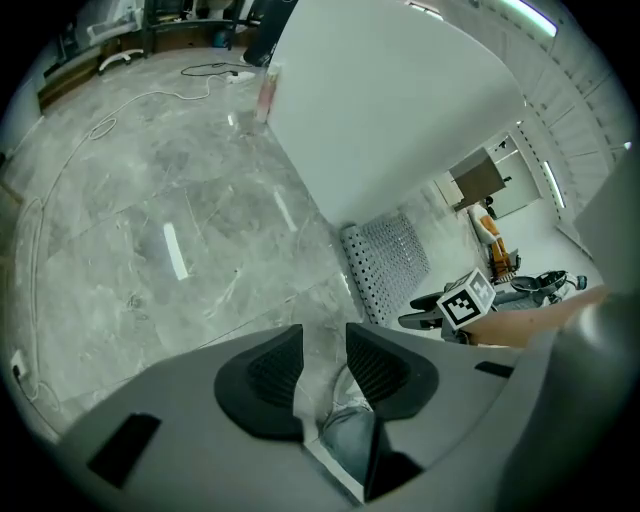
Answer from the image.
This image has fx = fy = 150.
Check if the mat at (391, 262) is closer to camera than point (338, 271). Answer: no
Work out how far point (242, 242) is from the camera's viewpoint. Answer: approximately 36.2cm
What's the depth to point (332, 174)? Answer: approximately 41.0cm
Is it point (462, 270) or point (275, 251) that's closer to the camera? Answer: point (275, 251)
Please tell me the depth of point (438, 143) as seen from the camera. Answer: approximately 20.7cm
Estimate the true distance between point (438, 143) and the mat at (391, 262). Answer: approximately 47.5cm
